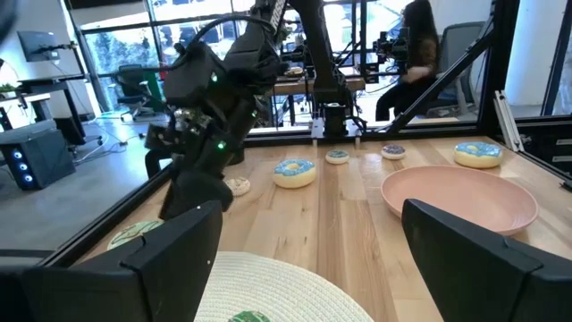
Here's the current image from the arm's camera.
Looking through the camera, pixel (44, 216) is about 233 centimeters away.
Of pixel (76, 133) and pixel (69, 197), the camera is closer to pixel (69, 197).
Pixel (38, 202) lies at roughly 258 centimeters from the camera.
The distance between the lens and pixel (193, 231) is 8 centimeters.
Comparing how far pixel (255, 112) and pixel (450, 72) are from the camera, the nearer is pixel (255, 112).
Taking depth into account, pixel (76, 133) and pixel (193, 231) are 440 centimeters apart.
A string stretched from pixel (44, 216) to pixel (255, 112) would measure 279 centimeters.
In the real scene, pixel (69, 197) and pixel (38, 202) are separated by 24 centimeters, point to point.
